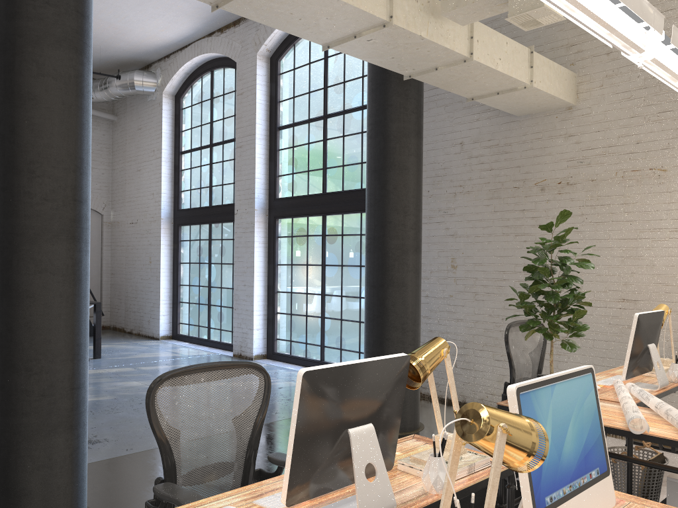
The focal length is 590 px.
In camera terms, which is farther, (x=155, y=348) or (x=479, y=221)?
(x=155, y=348)

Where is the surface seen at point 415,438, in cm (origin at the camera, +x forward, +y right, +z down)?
(266, 35, 79)

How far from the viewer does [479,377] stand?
617cm

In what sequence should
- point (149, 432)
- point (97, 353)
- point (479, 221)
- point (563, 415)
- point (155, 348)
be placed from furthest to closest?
point (155, 348)
point (97, 353)
point (479, 221)
point (149, 432)
point (563, 415)

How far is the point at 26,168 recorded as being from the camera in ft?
10.2

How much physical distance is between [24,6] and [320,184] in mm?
5545

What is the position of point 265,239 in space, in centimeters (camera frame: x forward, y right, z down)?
(919, -116, -38)

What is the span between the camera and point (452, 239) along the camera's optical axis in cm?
642

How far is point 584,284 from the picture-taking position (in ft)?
17.7

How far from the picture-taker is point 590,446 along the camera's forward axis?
5.60 feet

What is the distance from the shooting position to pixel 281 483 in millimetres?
2094

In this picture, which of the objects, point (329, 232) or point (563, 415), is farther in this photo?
point (329, 232)

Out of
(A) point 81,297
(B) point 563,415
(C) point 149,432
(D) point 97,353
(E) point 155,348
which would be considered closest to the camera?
(B) point 563,415

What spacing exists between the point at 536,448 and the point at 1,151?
304 cm

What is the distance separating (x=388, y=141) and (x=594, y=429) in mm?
3868

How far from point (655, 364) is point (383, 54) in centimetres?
273

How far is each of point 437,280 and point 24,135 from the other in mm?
4516

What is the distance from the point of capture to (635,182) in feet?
16.6

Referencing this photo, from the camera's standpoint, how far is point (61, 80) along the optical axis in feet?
10.4

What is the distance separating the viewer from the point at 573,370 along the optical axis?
5.62ft

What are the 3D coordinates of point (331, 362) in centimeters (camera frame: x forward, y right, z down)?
(826, -11, 139)

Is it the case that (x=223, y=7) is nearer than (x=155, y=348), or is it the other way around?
(x=223, y=7)

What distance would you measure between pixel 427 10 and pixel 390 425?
2943 mm
